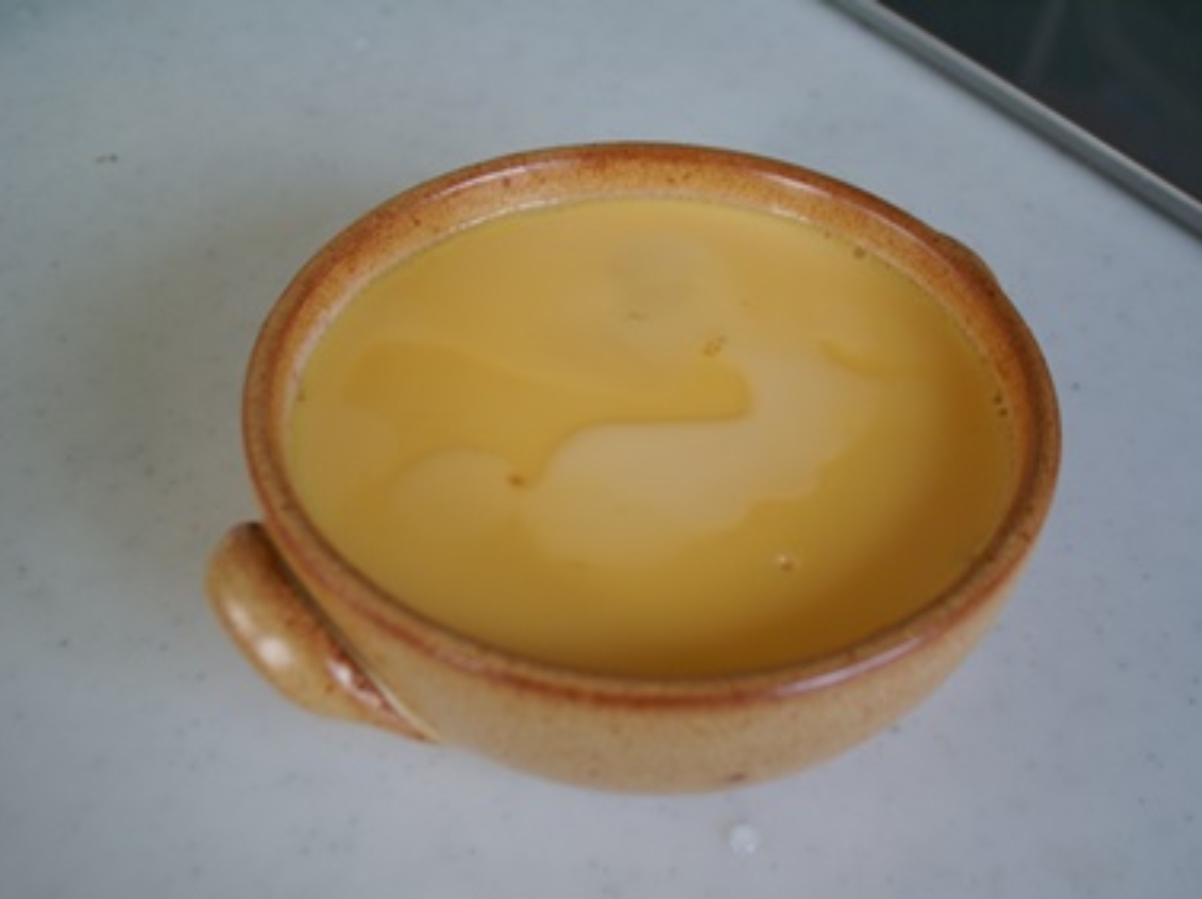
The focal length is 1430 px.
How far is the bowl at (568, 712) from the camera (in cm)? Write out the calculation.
Endpoints: (244, 453), (1063, 453)
True span ≈ 15.6 cm
Span in pixels = 1063 − 244 = 819 px
Depth = focal length × true span / span in pixels = 1430 × 15.6 / 819 = 27.2 cm
